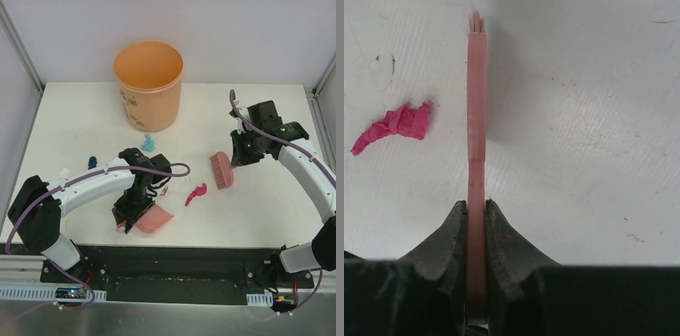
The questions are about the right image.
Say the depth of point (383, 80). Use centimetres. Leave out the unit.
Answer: 27.8
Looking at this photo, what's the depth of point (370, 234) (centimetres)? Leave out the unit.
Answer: 33.8
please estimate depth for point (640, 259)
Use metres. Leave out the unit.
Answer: 0.320
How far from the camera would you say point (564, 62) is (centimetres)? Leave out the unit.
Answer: 26.3
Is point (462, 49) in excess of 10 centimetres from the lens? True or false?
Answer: true
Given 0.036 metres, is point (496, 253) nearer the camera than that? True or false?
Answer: false
